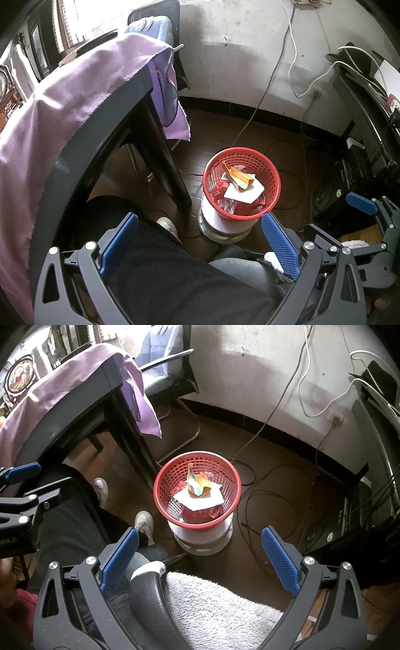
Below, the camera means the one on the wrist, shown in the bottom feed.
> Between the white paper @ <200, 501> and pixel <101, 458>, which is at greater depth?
My answer is pixel <101, 458>.
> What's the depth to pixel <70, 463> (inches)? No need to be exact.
42 in.
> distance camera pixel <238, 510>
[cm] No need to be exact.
I'd estimate 78 cm.
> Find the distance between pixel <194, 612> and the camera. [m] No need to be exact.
Looks like 0.14 m.
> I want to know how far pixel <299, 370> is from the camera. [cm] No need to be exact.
50 cm, roughly.
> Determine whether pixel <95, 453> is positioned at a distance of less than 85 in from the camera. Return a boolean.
true
